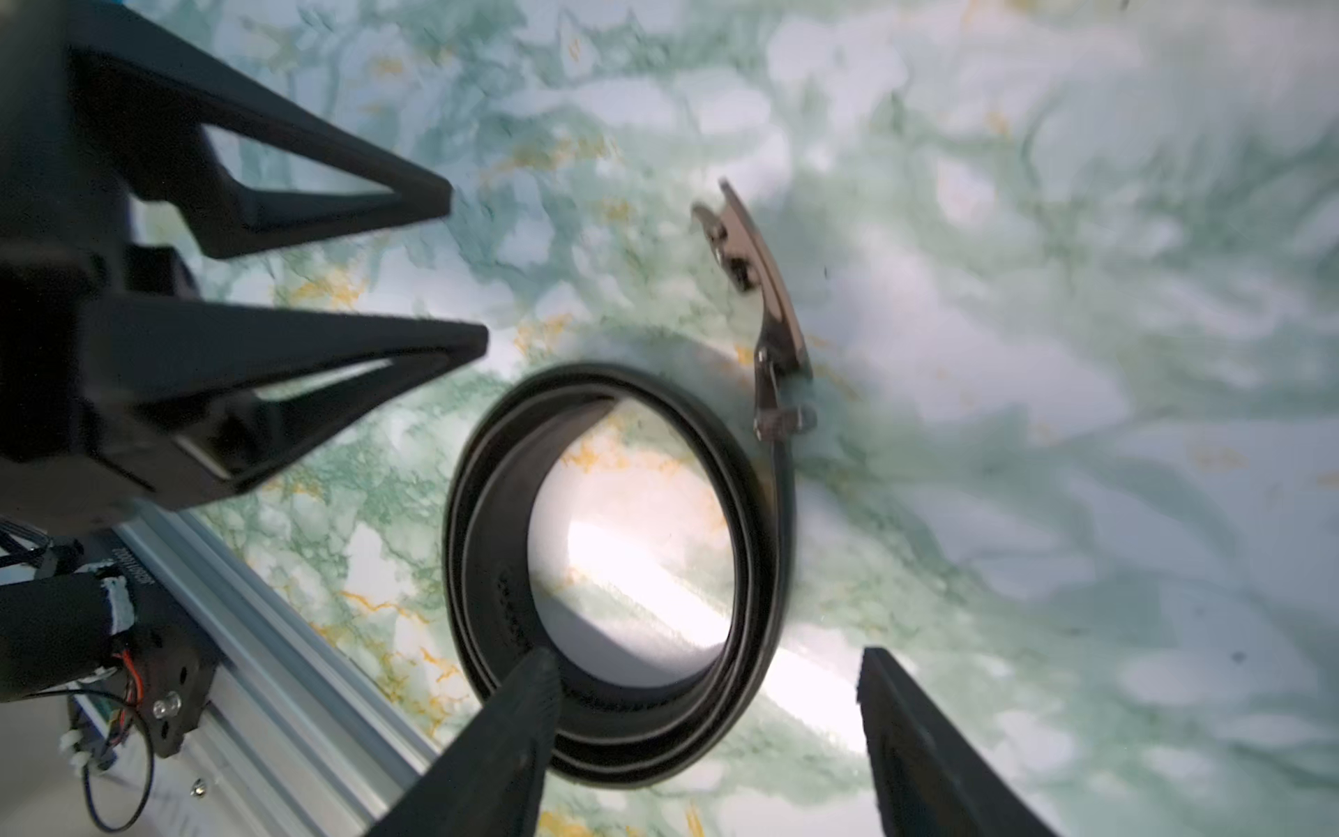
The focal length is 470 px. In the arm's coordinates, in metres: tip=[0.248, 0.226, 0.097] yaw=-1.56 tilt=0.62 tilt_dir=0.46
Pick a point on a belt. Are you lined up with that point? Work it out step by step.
Belt: pixel (634, 734)
Going straight down, the gripper lands at: (752, 591)
Offset right in the picture ≈ -0.045 m
Offset up in the picture ≈ -0.052 m
Picture right, in the arm's axes = (cos(yaw), sin(yaw)) = (cos(-1.56), sin(-1.56)) = (0.011, -1.000)
Picture up, in the arm's axes = (-sin(yaw), cos(yaw)) = (1.000, 0.011)
Move = offset right × picture right + offset up × picture up = -0.045 × (0.011, -1.000) + (-0.052) × (1.000, 0.011) = (-0.052, 0.044) m
Target = tip + move = (0.248, 0.226) + (-0.052, 0.044) = (0.196, 0.270) m
Distance to move = √((-0.052)² + 0.044²) = 0.068 m
Lined up (within 0.02 m)? 0.068 ≥ 0.02, so no
